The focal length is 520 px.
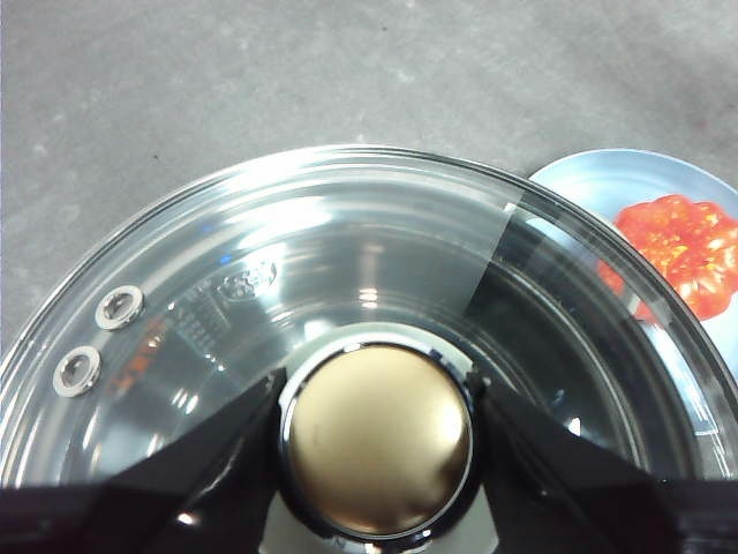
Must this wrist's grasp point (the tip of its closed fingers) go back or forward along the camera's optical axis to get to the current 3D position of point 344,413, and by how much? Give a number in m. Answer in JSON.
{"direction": "back", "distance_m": 0.027}

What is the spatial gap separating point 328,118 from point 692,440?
0.336 meters

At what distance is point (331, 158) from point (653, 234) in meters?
0.219

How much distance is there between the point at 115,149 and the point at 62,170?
4.0 centimetres

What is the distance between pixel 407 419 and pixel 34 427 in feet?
0.442

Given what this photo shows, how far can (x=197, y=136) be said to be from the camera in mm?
404

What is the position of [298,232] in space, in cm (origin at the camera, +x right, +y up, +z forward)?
(-3.0, 1.7, 19.5)

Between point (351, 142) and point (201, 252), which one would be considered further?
point (351, 142)

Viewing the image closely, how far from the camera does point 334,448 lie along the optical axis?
0.104 meters

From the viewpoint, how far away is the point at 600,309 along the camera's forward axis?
0.181 m

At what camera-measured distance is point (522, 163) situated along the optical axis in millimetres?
402

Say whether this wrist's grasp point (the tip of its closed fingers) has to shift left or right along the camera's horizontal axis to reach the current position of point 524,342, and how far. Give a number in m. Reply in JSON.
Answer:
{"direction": "right", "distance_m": 0.053}

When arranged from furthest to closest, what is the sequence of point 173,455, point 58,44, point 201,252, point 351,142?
point 58,44 → point 351,142 → point 201,252 → point 173,455

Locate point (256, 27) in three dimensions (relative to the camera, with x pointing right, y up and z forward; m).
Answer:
(-0.105, 0.217, 0.456)

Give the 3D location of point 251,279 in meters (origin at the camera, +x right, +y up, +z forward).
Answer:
(-0.047, -0.001, 0.194)

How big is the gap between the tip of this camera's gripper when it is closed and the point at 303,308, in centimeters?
7.4

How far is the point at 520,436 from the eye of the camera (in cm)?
9.3

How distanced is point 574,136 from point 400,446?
1.227 feet

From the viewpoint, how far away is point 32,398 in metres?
0.170

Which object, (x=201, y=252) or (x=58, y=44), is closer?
(x=201, y=252)

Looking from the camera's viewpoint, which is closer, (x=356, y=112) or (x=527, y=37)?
(x=356, y=112)

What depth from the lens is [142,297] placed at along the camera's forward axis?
18.1 centimetres

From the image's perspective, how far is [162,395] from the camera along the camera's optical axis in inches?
7.31

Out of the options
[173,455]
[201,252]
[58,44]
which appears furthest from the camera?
[58,44]

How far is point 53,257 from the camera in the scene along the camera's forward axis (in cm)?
36.0

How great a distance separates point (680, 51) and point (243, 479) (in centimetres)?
51.8

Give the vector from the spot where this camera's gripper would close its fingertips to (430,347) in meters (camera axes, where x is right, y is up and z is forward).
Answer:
(0.011, 0.012, -0.022)
